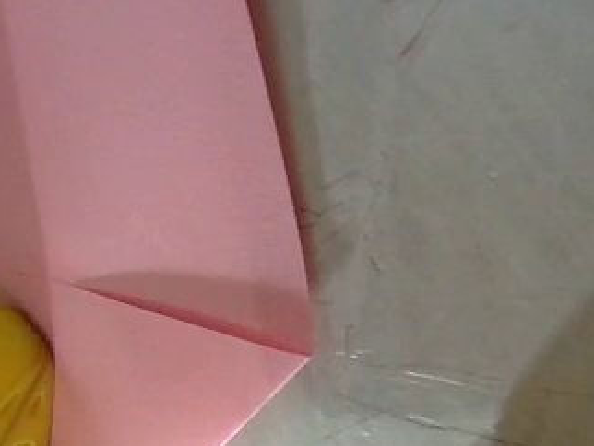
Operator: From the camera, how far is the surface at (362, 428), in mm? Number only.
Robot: 96
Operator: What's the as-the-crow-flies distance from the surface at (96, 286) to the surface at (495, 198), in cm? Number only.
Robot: 7.6
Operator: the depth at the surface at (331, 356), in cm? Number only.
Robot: 9.4
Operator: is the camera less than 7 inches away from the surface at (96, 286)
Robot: yes
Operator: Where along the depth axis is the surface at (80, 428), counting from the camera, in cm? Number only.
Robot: 15.2
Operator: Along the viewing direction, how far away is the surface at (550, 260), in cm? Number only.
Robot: 6.7
